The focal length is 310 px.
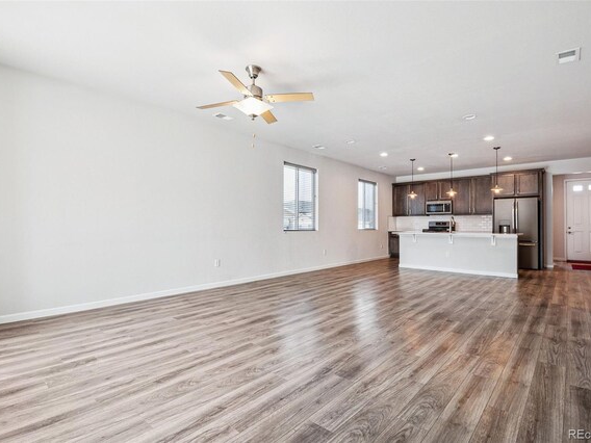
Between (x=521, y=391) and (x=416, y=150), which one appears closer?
(x=521, y=391)

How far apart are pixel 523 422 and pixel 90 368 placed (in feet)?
9.94

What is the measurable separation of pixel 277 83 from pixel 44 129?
9.64 feet

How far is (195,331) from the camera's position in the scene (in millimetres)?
3313

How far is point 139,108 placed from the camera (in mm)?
4653

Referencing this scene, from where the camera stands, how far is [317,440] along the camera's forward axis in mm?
1597

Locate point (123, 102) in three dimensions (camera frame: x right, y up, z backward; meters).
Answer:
(-2.48, 1.72, -4.49)

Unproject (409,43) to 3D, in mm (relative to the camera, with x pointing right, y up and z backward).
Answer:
(1105, 1726, -2936)

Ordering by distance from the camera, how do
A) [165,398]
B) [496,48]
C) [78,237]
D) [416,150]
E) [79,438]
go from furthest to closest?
1. [416,150]
2. [78,237]
3. [496,48]
4. [165,398]
5. [79,438]

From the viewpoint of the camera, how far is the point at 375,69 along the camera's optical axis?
11.3 feet

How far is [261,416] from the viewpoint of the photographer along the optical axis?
181 centimetres

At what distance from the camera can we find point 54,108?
12.9 feet

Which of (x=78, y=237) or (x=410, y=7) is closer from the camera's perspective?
(x=410, y=7)

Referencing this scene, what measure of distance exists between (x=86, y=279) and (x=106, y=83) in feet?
8.43

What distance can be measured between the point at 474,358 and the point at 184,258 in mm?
4271

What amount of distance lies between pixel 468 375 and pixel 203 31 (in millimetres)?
3659

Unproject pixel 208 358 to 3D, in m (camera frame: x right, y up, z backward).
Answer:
(-0.74, -1.17, -2.63)

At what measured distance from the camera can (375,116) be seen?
16.4 feet

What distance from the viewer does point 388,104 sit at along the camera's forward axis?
447 cm

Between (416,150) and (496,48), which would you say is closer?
(496,48)

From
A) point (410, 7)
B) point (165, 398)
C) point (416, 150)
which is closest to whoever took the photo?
point (165, 398)

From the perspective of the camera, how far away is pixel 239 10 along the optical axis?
2.55 metres

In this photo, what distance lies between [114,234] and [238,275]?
2.28 m
